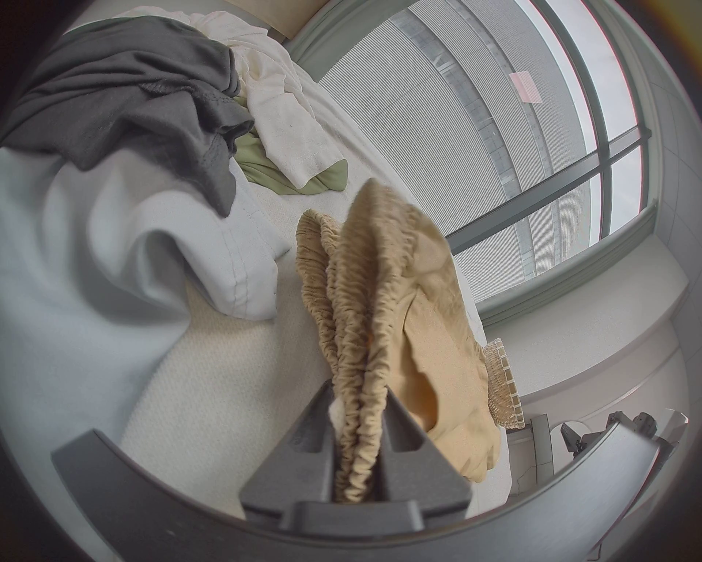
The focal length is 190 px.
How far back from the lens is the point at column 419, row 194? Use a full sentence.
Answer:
The point at column 419, row 194 appears at a camera distance of 112.1 cm.
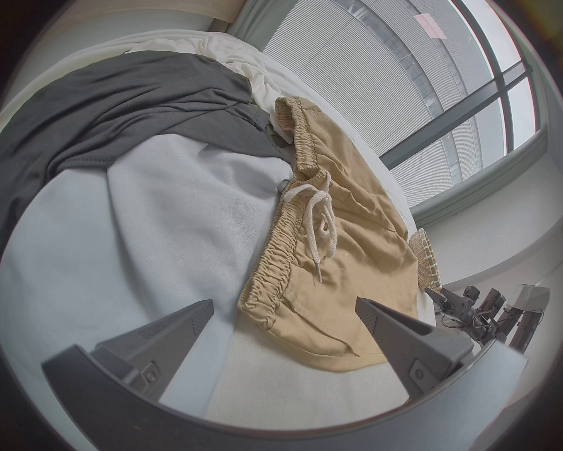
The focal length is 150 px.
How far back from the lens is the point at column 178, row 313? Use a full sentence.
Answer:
The point at column 178, row 313 appears at a camera distance of 6.1 cm.
